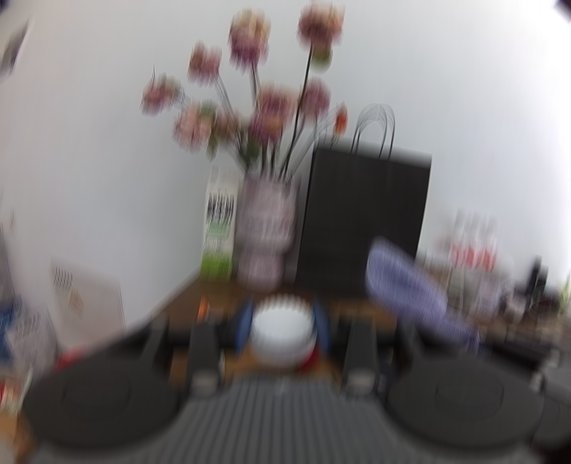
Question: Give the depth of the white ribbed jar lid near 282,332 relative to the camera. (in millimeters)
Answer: ~122 mm.

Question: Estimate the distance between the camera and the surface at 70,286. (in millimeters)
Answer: ~797 mm.

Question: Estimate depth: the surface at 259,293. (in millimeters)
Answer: ~553 mm.

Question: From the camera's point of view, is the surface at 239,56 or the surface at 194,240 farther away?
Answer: The surface at 194,240.

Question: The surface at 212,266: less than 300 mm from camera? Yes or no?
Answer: No.

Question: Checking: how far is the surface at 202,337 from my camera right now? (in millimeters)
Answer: ~82 mm.

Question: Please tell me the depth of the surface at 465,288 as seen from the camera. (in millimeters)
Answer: ~498 mm.

